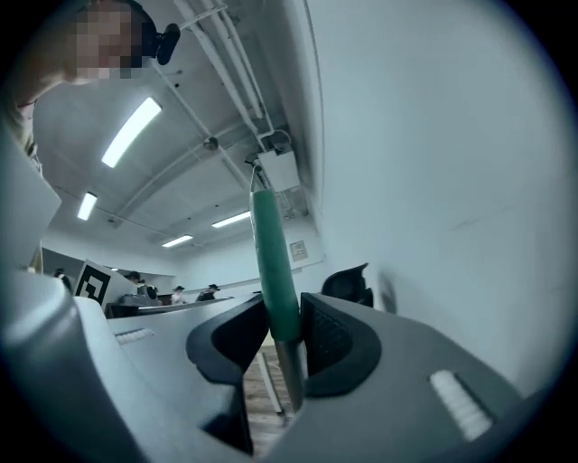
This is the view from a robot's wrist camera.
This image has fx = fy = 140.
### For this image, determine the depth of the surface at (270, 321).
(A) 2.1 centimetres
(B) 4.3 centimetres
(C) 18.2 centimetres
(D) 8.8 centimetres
(D) 8.8 centimetres

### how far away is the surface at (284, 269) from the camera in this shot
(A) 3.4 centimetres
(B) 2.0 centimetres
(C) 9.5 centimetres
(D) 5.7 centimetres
(C) 9.5 centimetres

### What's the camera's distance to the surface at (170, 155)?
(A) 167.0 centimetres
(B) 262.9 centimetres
(A) 167.0 centimetres

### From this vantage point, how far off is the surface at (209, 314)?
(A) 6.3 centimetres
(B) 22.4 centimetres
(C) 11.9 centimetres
(A) 6.3 centimetres

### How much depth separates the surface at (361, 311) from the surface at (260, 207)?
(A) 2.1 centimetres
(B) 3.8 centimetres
(B) 3.8 centimetres

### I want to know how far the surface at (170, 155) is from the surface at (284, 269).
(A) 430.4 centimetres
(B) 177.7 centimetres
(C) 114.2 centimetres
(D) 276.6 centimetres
(D) 276.6 centimetres

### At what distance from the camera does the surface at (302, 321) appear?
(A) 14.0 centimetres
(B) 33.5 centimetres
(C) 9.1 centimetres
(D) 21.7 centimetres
(C) 9.1 centimetres

